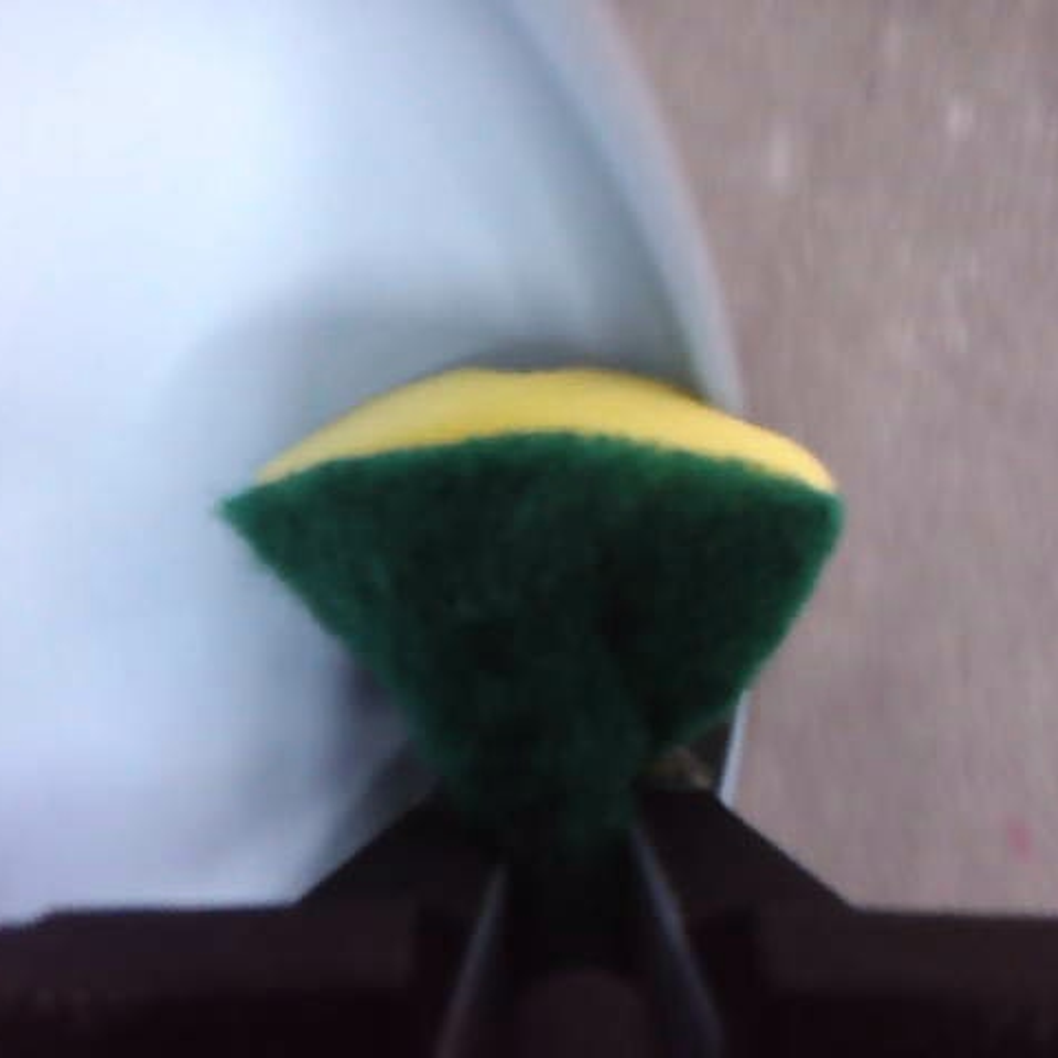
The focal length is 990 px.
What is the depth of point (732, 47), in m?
0.377
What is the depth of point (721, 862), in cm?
9.0
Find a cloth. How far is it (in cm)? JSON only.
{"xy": [538, 596], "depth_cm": 8.9}
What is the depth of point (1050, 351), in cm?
39.1
